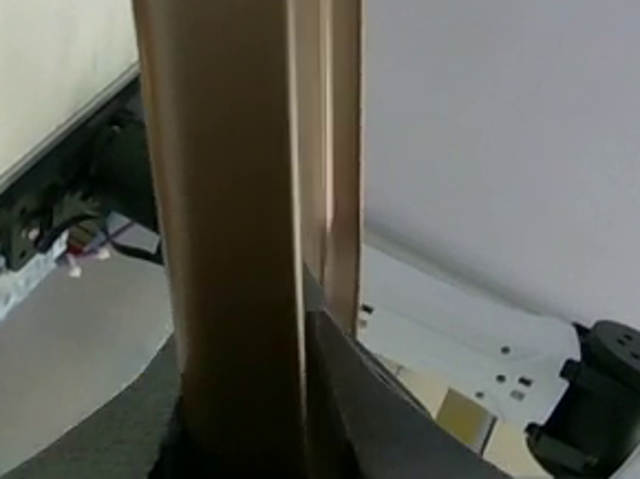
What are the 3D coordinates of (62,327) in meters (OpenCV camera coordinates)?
(-0.209, 0.071, 0.696)

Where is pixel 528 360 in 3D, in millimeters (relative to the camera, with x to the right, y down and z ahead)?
(124, 72, 528)

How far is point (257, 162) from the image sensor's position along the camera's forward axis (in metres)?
0.07

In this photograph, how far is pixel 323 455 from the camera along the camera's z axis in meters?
0.08

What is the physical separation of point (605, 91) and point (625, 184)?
0.315ft

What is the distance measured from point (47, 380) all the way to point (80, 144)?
26.2cm

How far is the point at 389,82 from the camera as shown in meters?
0.82

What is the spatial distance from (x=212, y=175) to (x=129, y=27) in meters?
0.52

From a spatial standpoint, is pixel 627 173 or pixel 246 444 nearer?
pixel 246 444

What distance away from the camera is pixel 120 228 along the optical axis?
0.60m

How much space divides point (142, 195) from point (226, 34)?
0.50 metres

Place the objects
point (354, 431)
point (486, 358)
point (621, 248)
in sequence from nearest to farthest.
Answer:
point (354, 431) → point (486, 358) → point (621, 248)

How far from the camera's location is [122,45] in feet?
1.82

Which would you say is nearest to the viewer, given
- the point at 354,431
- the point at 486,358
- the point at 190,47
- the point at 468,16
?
the point at 190,47

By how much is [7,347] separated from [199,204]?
595mm

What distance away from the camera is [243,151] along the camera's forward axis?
6.7 cm

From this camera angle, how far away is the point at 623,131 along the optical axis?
2.502 ft

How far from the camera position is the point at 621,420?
524 mm

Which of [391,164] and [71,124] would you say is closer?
[71,124]

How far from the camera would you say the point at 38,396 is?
71.5cm

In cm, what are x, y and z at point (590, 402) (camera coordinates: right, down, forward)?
(16.0, 9.7, 52.8)

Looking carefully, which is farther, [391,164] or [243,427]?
[391,164]

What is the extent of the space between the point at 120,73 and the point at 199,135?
534mm
